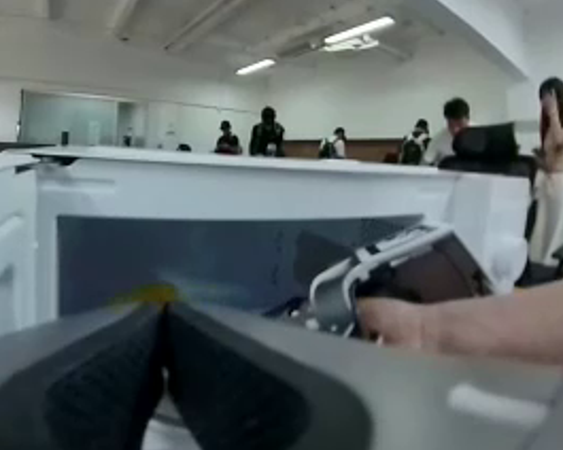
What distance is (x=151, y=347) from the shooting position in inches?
4.06

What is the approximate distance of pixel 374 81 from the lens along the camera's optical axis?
4787 millimetres

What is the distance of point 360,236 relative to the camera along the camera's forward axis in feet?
1.174

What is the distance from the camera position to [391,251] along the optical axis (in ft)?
0.765

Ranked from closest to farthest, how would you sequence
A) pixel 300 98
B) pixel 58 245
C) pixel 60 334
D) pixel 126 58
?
pixel 60 334 < pixel 58 245 < pixel 126 58 < pixel 300 98

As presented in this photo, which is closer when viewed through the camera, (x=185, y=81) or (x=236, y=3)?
(x=236, y=3)

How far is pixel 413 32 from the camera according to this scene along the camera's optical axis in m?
4.260

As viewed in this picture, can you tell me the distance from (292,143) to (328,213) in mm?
5287

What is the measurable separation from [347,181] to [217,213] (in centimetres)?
9.7

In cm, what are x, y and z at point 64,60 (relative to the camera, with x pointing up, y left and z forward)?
(235.7, 302.7, 348.8)

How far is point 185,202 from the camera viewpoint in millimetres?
178

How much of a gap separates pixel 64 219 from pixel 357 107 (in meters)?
5.225

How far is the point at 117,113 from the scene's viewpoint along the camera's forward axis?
4104mm

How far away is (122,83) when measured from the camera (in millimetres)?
4107

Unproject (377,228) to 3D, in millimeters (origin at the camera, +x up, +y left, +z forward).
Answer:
(-4, -93, 336)

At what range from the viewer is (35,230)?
13.1 cm

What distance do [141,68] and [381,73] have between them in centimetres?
371.7

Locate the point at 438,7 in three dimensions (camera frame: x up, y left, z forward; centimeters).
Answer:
(145.5, -126.5, 208.4)

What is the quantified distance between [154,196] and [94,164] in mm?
38

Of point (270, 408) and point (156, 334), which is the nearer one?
point (270, 408)

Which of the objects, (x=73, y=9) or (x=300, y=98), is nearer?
(x=73, y=9)

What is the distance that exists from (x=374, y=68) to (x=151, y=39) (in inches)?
139.68

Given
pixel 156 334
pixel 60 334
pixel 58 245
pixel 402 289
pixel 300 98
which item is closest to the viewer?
pixel 60 334
